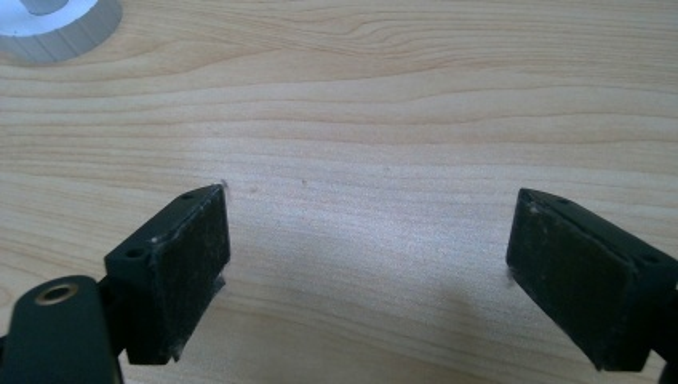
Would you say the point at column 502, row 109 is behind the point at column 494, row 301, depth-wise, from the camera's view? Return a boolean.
true
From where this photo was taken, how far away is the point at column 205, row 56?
The camera is 17.1 cm from the point at column 205, row 56.
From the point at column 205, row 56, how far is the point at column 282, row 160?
I get 7.5 cm.
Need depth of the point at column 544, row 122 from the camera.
It's roughly 14.8 cm from the lens.
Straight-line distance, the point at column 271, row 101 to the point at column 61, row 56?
I get 11.1 cm.
